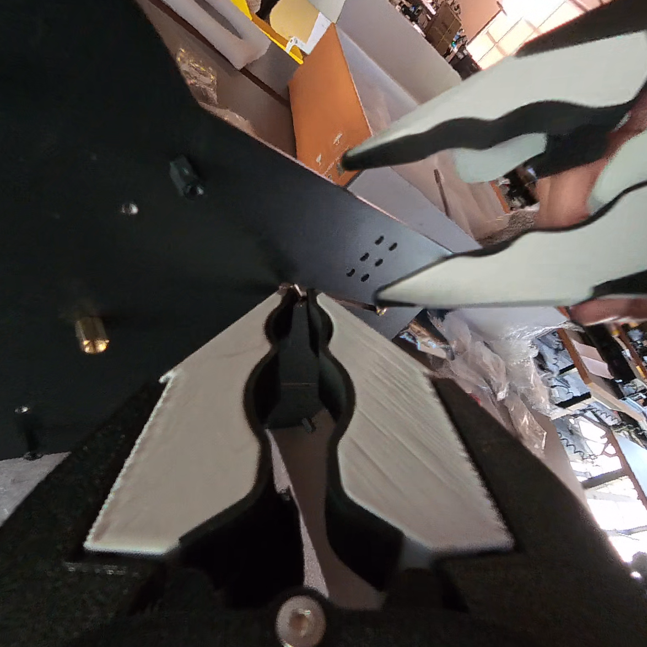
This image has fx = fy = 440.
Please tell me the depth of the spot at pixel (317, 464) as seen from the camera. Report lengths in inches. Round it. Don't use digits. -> Ten inches
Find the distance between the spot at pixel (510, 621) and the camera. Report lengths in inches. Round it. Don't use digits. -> Two inches
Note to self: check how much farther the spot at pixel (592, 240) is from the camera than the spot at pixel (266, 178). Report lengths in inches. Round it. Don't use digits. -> One inch
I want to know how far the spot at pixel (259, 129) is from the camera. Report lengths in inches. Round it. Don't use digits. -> Seventeen inches
